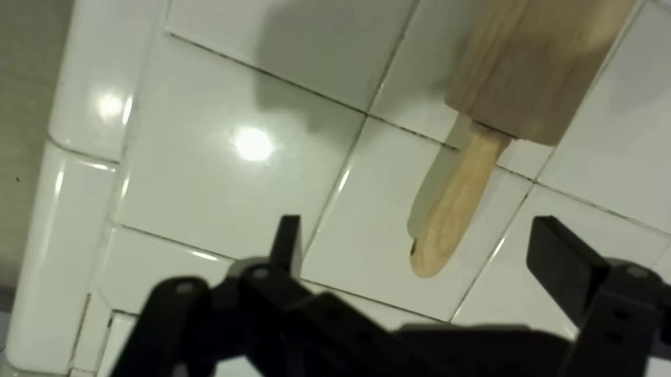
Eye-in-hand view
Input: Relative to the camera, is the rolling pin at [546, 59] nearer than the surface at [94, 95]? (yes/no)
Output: Yes
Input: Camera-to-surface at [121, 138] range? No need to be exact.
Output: 0.23 meters
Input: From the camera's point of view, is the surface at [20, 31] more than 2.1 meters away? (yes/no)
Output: No
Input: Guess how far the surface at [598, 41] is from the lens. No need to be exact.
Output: 0.17 meters
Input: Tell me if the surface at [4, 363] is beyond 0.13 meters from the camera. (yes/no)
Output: Yes
